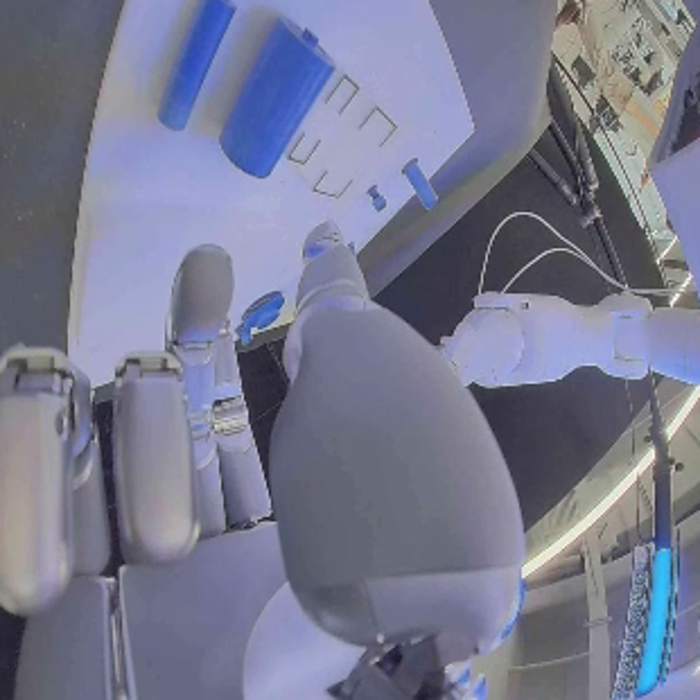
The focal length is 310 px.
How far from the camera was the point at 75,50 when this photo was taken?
0.192ft

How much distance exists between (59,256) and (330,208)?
0.761ft

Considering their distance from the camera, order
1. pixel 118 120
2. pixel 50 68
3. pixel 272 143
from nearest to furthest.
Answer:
pixel 50 68 < pixel 118 120 < pixel 272 143

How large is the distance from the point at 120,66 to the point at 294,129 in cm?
8.3

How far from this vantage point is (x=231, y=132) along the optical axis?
0.424 ft

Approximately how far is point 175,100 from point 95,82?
0.035m

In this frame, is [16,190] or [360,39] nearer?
[16,190]

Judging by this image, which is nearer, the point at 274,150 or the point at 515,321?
the point at 274,150

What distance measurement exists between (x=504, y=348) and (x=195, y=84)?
446mm

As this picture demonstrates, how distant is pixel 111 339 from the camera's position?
212mm

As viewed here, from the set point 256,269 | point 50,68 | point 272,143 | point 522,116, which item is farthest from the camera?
point 522,116

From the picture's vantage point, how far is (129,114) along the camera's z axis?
9.3cm

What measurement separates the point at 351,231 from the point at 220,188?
0.209 m

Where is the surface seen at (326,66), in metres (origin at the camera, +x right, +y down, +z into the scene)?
(-0.005, -0.100, 0.113)

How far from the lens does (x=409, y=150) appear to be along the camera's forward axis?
0.290 meters

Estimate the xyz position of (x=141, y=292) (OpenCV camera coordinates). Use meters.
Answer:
(-0.158, -0.036, 0.194)

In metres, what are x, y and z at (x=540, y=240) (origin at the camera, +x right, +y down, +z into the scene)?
(0.503, -0.217, 0.710)

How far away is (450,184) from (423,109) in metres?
0.250

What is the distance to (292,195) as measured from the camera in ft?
0.759

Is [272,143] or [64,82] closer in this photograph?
[64,82]

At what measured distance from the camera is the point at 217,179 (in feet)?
0.538

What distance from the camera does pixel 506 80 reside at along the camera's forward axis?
28.9 cm

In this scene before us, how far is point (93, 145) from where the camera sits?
0.293 ft
